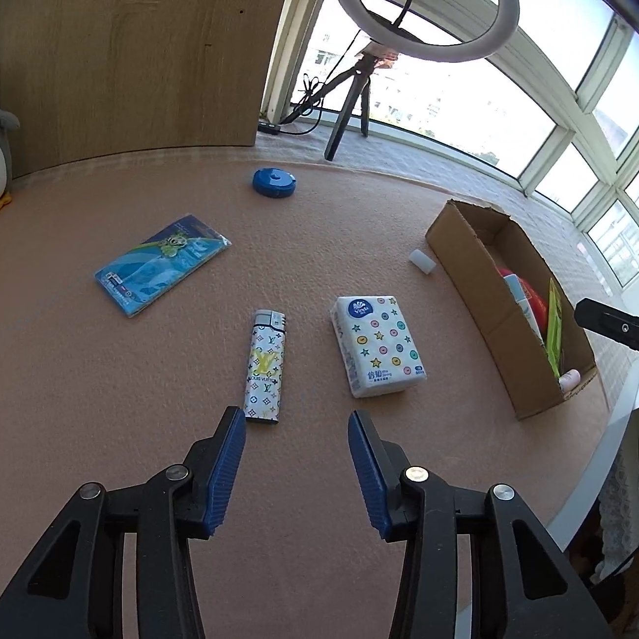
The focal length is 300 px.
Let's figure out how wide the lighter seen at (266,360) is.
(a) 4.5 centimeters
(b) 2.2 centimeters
(b) 2.2 centimeters

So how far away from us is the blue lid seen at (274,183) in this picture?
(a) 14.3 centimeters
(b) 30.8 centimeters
(b) 30.8 centimeters

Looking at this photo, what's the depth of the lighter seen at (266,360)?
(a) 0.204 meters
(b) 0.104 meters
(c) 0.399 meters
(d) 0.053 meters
(a) 0.204 meters

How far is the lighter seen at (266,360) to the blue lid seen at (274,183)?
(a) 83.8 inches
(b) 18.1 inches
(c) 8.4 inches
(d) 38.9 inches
(c) 8.4 inches

